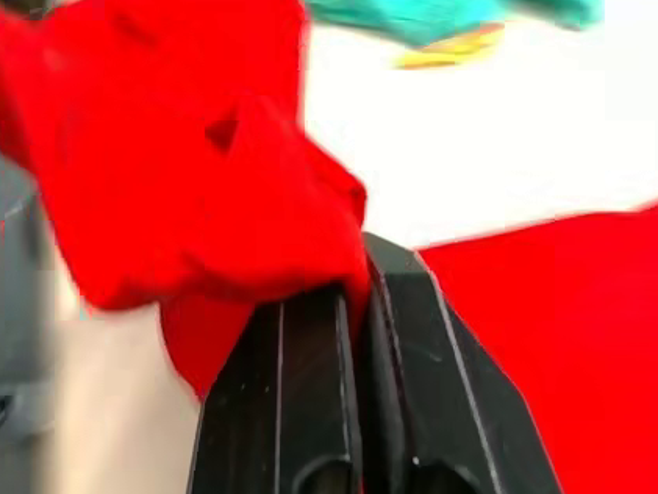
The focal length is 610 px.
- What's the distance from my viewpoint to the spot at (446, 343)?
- roughly 67 mm
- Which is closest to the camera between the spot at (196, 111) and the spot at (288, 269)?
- the spot at (288, 269)
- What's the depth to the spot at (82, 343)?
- roughly 281 mm
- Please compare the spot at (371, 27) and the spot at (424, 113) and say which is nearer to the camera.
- the spot at (424, 113)
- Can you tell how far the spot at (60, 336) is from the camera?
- roughly 286 mm
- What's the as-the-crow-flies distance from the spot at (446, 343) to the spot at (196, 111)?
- roughly 58 mm
